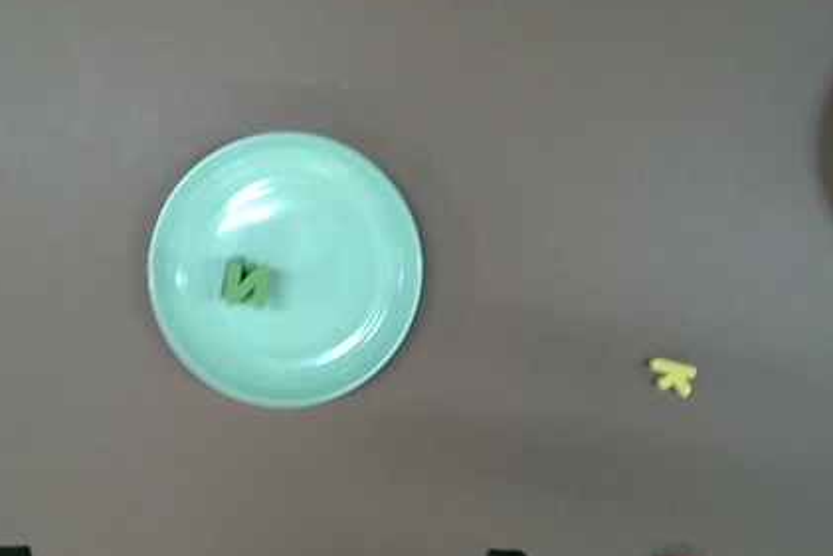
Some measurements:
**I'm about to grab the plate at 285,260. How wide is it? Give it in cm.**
20.0

